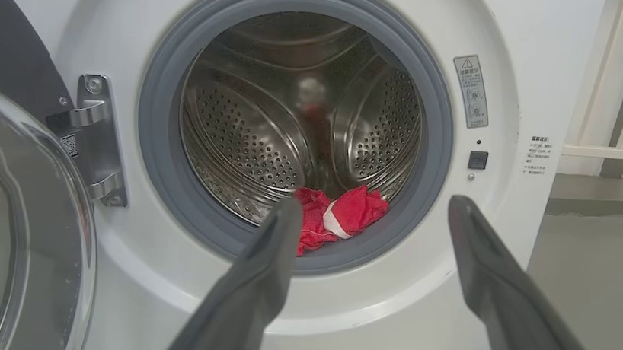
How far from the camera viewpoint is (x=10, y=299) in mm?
309

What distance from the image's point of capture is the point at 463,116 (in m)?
0.396

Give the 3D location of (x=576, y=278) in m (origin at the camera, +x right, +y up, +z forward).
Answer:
(0.756, -0.299, 0.942)

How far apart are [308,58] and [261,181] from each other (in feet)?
0.913

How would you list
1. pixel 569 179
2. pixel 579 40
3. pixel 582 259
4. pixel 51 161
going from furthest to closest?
pixel 569 179
pixel 582 259
pixel 579 40
pixel 51 161

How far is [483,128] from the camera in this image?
0.399 m

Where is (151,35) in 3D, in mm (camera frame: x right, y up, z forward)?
(-151, 134, 379)

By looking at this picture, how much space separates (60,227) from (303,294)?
0.945 feet

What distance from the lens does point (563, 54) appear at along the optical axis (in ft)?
1.138

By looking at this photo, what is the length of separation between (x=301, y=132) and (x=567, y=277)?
2.784 feet

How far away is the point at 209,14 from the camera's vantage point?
367 millimetres

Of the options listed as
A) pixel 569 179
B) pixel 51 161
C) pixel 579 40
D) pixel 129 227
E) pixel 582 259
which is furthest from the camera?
pixel 569 179

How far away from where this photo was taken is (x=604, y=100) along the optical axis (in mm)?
1331

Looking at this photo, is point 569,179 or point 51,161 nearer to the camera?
point 51,161

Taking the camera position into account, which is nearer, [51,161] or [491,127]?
[51,161]

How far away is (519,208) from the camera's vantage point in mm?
416

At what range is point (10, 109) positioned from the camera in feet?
0.763

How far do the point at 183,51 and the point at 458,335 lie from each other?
0.491 m

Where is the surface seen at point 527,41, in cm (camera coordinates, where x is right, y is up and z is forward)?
(21.9, 13.7, 34.4)

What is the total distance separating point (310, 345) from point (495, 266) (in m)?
0.474

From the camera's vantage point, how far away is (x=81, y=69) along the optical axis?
391mm

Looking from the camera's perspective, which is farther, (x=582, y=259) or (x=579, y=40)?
(x=582, y=259)

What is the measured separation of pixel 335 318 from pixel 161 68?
0.362 m
